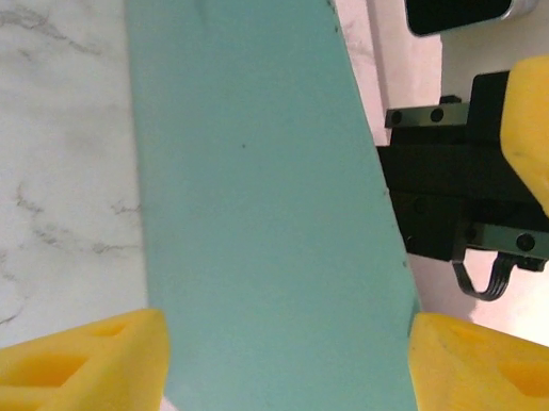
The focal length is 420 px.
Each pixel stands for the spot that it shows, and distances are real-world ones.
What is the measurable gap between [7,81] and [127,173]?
84 mm

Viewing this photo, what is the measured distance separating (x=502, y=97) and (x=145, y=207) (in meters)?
0.226

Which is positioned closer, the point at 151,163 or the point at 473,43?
the point at 473,43

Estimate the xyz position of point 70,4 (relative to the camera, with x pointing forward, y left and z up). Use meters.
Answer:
(0.258, 0.126, 0.124)

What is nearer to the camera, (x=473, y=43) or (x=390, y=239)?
(x=390, y=239)

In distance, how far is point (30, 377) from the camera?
2.76 inches

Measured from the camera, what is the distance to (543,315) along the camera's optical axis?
1.993 feet

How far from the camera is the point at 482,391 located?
0.200 feet

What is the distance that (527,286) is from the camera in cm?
61.2

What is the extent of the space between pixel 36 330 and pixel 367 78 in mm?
509

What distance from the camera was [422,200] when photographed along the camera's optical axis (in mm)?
159

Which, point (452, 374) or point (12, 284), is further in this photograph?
point (12, 284)

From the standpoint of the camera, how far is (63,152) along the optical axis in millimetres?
250

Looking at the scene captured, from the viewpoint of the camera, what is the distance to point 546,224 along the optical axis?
0.451ft

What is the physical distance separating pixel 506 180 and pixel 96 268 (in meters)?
0.230

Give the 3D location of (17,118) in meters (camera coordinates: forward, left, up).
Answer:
(0.232, 0.141, 0.048)

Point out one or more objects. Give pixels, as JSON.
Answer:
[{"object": "raised cover", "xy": [268, 225]}]

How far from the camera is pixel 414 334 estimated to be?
3.64 inches
